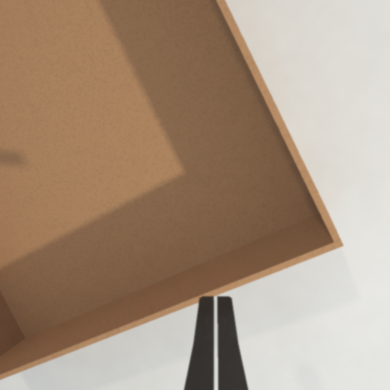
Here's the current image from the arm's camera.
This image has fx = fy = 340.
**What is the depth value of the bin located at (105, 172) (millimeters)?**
In this image, the depth of the bin located at (105, 172) is roughly 219 mm.

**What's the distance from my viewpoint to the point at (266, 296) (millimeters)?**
Relative to the camera, the point at (266, 296) sits at a depth of 204 mm.

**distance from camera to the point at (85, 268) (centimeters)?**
From the lens, the point at (85, 268) is about 23.4 cm away.

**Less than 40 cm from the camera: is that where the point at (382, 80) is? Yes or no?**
yes

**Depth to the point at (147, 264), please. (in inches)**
Measured from the camera, the point at (147, 264) is 8.7 in away.

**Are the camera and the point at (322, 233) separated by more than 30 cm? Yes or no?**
no

